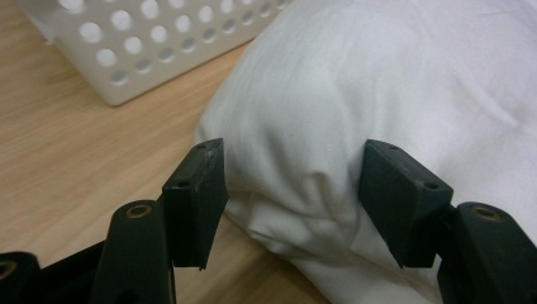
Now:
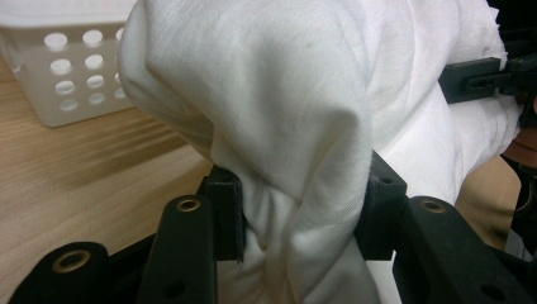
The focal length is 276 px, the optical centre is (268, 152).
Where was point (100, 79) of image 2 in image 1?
[138, 42]
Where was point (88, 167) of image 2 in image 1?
[150, 139]
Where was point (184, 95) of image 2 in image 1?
moved
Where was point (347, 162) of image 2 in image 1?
moved
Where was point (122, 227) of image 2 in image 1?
hidden
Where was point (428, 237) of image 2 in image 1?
on the gripper
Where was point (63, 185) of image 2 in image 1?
[130, 158]
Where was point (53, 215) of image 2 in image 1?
[125, 188]
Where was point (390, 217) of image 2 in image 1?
on the gripper
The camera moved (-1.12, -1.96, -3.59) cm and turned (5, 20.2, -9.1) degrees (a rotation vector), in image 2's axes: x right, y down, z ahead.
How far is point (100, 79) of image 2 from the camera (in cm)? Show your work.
Match in image 1: (138, 42)
Lens distortion: small
With the camera's turn undone = (138, 42) rotated by (-5, -20.2, 9.1) degrees = (22, 13)
Shift in x = 22 − 100 = -78 px
Pixels from centre = 22 − 268 = -246 px
Depth = (focal length × move right − pixels from centre × move ahead) ÷ shift = (276 × (-1.12) − (-246) × (-3.59)) ÷ (-78) = (-309.12 − 883.14) ÷ (-78) = -1192.26 ÷ (-78) = 15.3 cm
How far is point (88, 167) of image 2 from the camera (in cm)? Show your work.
Match in image 1: (150, 139)
Lens distortion: small
With the camera's turn undone = (150, 139) rotated by (-5, -20.2, 9.1) degrees = (12, 131)
Shift in x = 12 − 88 = -76 px
Pixels from centre = 12 − 268 = -256 px
Depth = (focal length × move right − pixels from centre × move ahead) ÷ shift = (276 × (-1.12) − (-256) × (-3.59)) ÷ (-76) = (-309.12 − 919.04) ÷ (-76) = -1228.16 ÷ (-76) = 16.2 cm
